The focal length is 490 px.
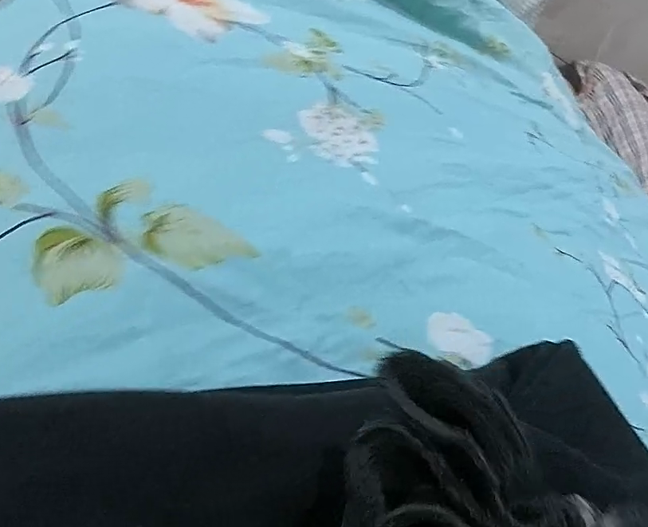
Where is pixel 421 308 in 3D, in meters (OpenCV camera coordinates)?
(0.043, 0.020, 0.217)

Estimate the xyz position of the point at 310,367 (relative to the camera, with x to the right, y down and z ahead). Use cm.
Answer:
(-0.5, 3.6, 16.9)

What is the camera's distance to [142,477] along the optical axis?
0.345ft

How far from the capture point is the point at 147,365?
142 mm

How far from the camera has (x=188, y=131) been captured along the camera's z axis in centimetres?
22.1

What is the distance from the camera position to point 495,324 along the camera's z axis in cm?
23.3

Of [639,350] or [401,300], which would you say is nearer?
[401,300]

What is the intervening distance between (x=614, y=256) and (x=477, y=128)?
0.16 metres

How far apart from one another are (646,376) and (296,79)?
0.968 feet

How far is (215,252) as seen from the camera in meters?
0.18

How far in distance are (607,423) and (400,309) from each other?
9.9 centimetres

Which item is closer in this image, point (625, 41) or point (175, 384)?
point (175, 384)

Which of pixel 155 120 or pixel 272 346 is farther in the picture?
pixel 155 120

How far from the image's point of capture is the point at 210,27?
28.9 centimetres

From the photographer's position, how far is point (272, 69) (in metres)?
0.29

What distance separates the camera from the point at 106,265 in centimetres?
15.6

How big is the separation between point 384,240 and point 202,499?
15.6 centimetres
